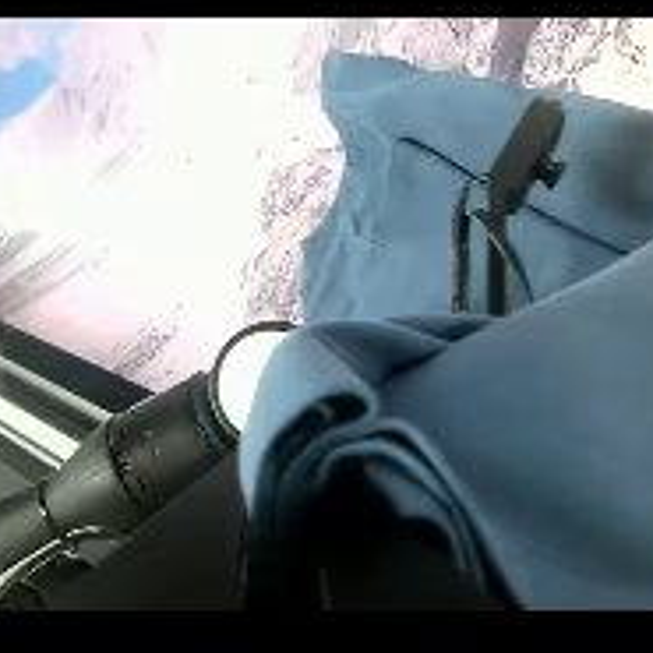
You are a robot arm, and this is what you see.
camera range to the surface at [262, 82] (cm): 61.5
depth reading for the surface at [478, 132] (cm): 47.1
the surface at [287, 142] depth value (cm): 60.3
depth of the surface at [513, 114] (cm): 45.6
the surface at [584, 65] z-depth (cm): 47.2
